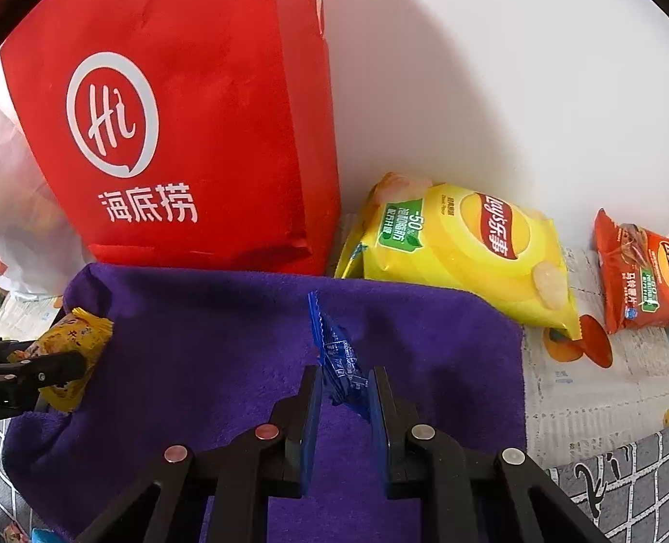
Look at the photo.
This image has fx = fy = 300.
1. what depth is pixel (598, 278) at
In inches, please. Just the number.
8.6
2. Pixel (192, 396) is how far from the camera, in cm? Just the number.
16.0
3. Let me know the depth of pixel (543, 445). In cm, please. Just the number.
12.5
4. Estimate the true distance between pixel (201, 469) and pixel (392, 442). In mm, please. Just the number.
51
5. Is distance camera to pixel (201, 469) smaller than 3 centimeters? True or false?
false
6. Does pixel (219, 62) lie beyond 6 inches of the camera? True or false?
false
